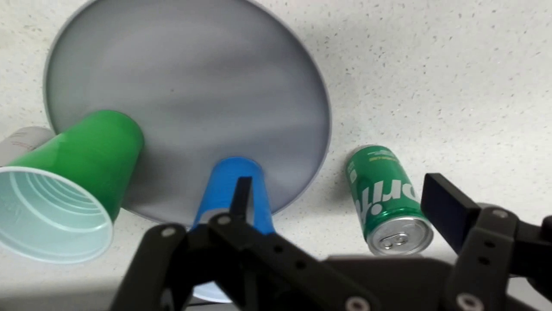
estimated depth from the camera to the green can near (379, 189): 11 inches
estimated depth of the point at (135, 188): 14 inches
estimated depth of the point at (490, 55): 11 inches
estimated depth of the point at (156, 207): 14 inches
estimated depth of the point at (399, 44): 11 inches
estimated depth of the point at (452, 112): 12 inches
